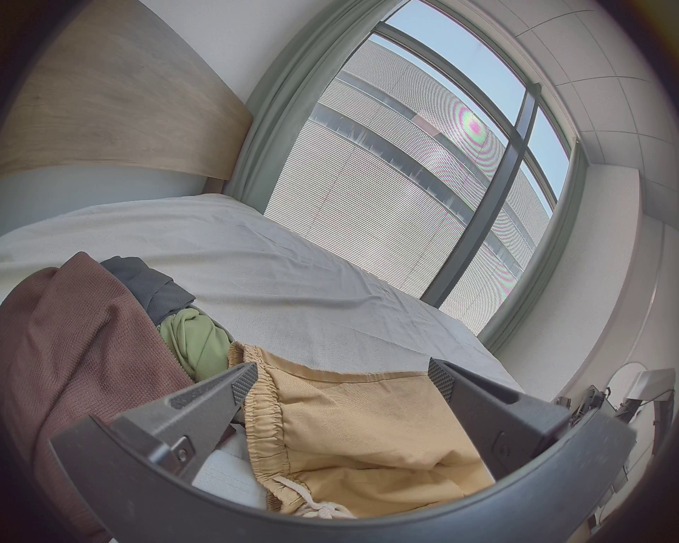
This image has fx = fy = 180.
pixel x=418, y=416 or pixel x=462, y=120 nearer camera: pixel x=418, y=416
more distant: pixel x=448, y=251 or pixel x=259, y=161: pixel x=448, y=251
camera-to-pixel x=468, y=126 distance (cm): 96
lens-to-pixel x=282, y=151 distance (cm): 83
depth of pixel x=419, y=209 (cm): 115
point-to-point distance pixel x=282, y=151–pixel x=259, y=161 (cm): 13
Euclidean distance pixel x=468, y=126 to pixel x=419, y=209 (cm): 81
